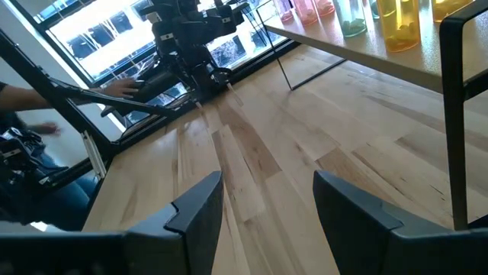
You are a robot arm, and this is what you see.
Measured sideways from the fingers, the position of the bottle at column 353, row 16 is 9 centimeters right.
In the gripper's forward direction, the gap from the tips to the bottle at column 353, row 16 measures 16 centimeters.
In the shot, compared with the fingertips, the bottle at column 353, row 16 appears higher.
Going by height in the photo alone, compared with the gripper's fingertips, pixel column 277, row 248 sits lower.
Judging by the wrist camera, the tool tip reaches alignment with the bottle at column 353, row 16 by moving up.
